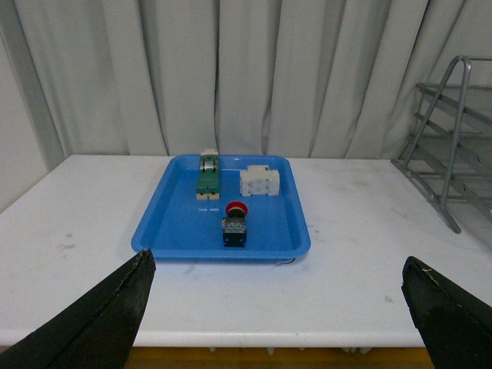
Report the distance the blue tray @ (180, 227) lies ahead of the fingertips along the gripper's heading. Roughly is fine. About 0.35 meters
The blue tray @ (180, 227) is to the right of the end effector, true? No
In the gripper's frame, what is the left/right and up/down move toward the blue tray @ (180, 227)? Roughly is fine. 0.12 meters to the left, 0.25 meters down
